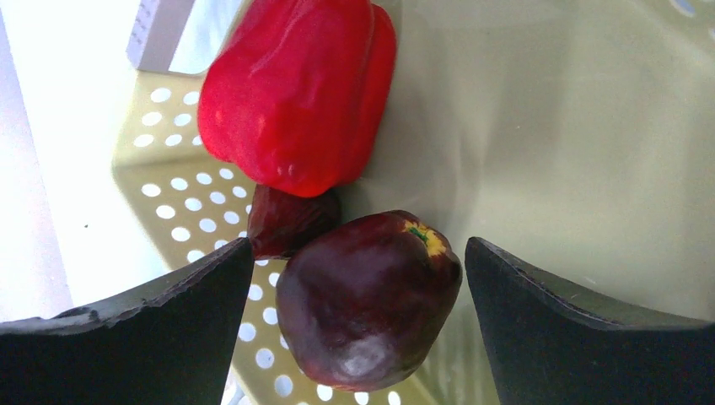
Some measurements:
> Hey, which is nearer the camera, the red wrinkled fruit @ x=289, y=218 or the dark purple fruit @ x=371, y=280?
It looks like the dark purple fruit is nearer.
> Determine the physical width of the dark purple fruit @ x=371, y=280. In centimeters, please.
It's about 8.0 cm across.
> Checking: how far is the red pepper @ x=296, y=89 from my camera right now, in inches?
Approximately 5.3 in.
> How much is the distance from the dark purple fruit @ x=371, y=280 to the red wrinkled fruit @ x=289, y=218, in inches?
That's roughly 2.3 in.
